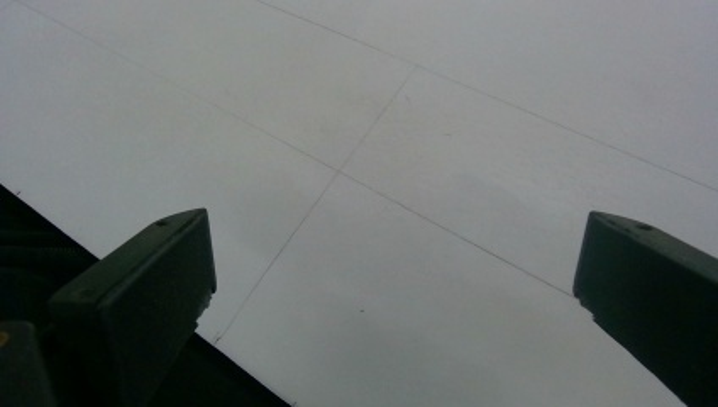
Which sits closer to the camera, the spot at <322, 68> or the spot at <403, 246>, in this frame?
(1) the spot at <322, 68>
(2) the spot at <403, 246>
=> 2
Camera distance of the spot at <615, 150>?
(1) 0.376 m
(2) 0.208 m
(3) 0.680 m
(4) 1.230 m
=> 2
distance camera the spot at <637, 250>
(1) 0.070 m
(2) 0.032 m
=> 1
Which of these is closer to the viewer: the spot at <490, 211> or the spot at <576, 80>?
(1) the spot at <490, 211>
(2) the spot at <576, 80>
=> 1
